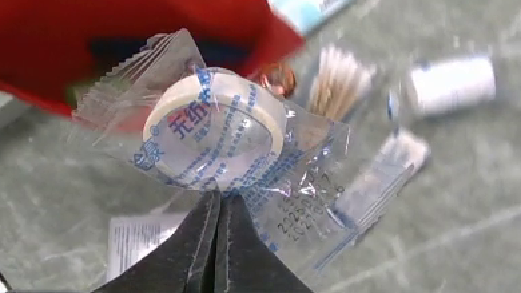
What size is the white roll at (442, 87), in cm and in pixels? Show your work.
True size ≈ 5.5 cm
Edge pixels: (408, 95), (494, 75)
Apparent size = √((494 - 408)² + (95 - 75)²) = 88 px
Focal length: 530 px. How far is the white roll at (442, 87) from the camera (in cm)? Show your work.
Depth = focal length · true size / apparent size = 530 · 5.5 / 88 = 33.1 cm
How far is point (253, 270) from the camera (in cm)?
9.0
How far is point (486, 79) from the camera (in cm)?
34.1
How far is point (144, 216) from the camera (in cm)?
38.7
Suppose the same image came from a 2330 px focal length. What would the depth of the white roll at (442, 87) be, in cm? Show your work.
Depth = focal length · true size / apparent size = 2330 · 5.5 / 88 = 145.6 cm
